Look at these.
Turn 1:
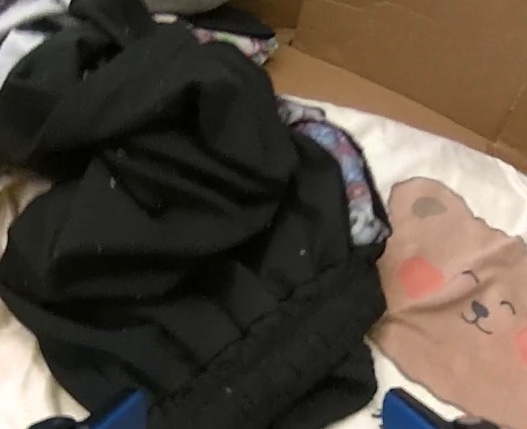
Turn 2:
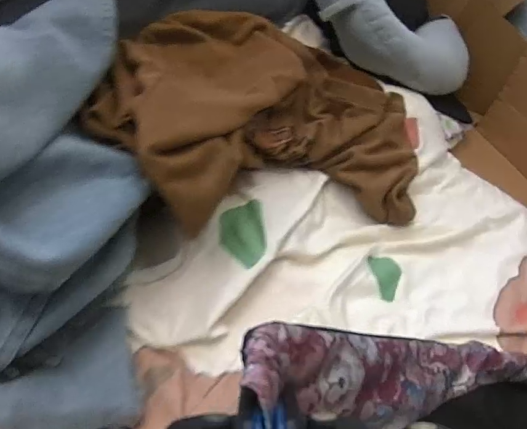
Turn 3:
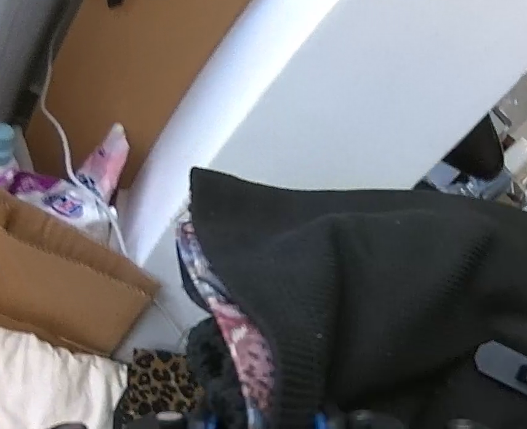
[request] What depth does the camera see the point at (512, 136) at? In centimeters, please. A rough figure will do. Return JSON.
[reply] {"result_cm": 275}
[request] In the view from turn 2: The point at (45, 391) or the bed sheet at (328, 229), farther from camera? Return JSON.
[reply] {"result": "bed sheet at (328, 229)"}
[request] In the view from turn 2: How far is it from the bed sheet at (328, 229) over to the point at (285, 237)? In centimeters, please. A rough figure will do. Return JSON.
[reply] {"result_cm": 6}
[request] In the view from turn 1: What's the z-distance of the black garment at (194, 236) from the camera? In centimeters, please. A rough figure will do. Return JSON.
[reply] {"result_cm": 23}
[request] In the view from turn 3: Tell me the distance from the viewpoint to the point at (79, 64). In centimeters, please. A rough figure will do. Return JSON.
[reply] {"result_cm": 72}
